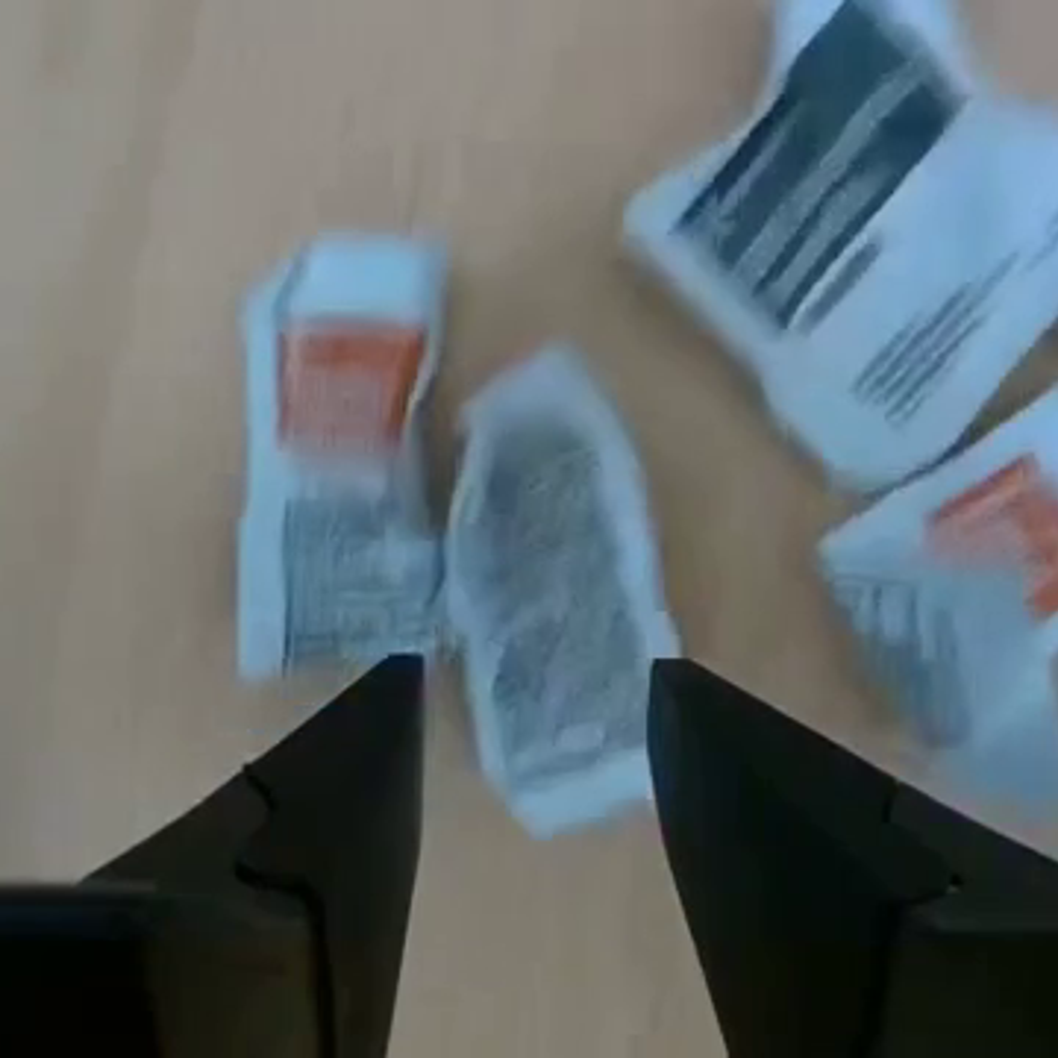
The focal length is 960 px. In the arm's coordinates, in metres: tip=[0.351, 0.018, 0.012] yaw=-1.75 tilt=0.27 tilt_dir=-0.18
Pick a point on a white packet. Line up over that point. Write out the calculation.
White packet: pixel (551, 553)
Spot straight below the gripper: (499, 683)
Gap right in the picture ≈ 0.006 m
Gap up in the picture ≈ 0.016 m
Picture right, in the arm's axes = (cos(yaw), sin(yaw)) = (cos(-1.75), sin(-1.75)) = (-0.178, -0.984)
Picture up, in the arm's axes = (-sin(yaw), cos(yaw)) = (0.984, -0.178)
Move = gap right · picture right + gap up · picture up = 0.006 · (-0.178, -0.984) + 0.016 · (0.984, -0.178) = (0.015, -0.009) m
New position = tip + move = (0.351, 0.018) + (0.015, -0.009) = (0.366, 0.009) m
Length of the move = √(0.015² + (-0.009)²) = 0.017 m
Lined up before the move (within 0.02 m)? 0.017 < 0.02, so yes
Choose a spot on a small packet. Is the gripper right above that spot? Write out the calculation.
Small packet: pixel (877, 239)
Spot straight below the gripper: (499, 683)
Gap right in the picture ≈ 0.047 m
Gap up in the picture ≈ 0.055 m
Picture right, in the arm's axes = (cos(yaw), sin(yaw)) = (cos(-1.75), sin(-1.75)) = (-0.178, -0.984)
Picture up, in the arm's axes = (-sin(yaw), cos(yaw)) = (0.984, -0.178)
Move = gap right · picture right + gap up · picture up = 0.047 · (-0.178, -0.984) + 0.055 · (0.984, -0.178) = (0.046, -0.056) m
New position = tip + move = (0.351, 0.018) + (0.046, -0.056) = (0.397, -0.038) m
Length of the move = √(0.046² + (-0.056)²) = 0.072 m
Lined up (within 0.02 m)? 0.072 ≥ 0.02, so no
